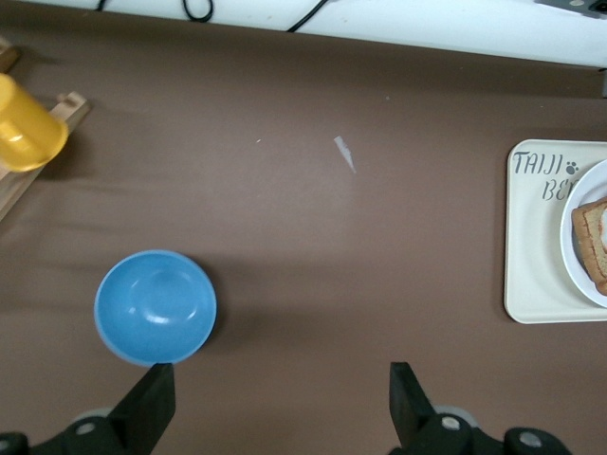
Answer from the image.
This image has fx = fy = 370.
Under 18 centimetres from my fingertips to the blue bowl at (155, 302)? No
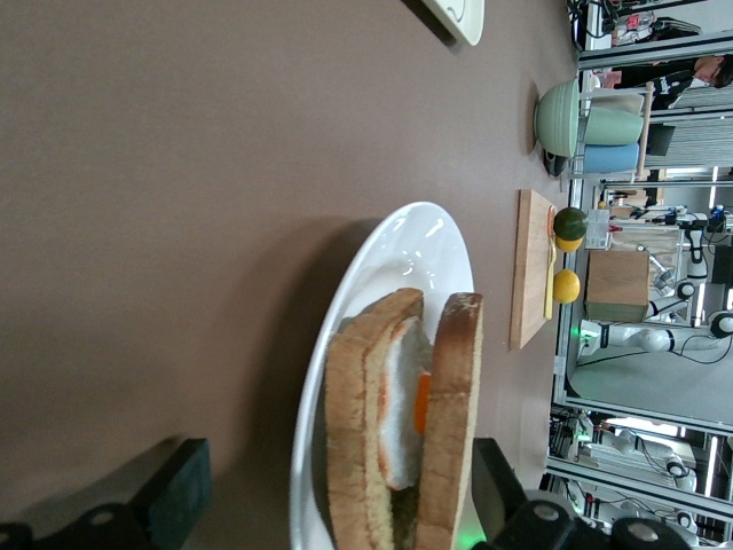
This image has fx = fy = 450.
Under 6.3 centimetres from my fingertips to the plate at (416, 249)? No
